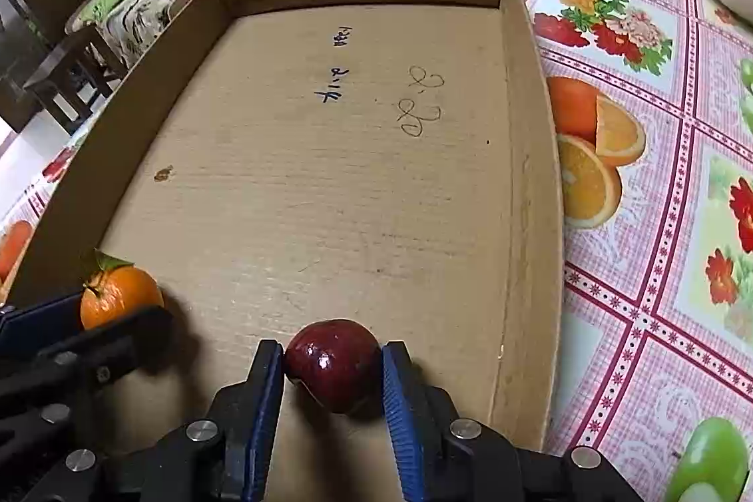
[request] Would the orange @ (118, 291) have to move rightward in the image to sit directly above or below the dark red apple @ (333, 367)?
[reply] yes
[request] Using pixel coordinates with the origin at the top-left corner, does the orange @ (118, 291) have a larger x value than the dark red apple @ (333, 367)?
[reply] no
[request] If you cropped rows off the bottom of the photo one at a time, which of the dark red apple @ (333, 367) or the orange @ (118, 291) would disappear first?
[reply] the dark red apple
